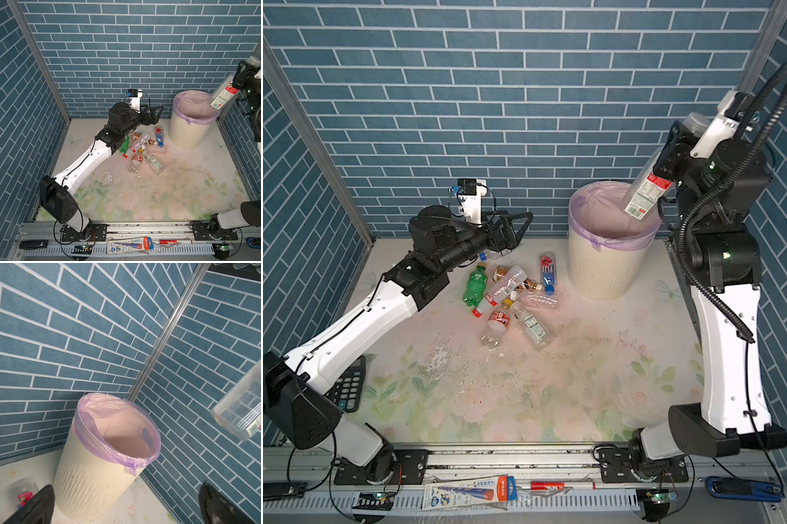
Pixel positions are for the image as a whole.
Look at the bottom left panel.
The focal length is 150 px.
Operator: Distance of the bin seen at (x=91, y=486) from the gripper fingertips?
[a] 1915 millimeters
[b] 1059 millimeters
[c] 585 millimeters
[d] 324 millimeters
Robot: d
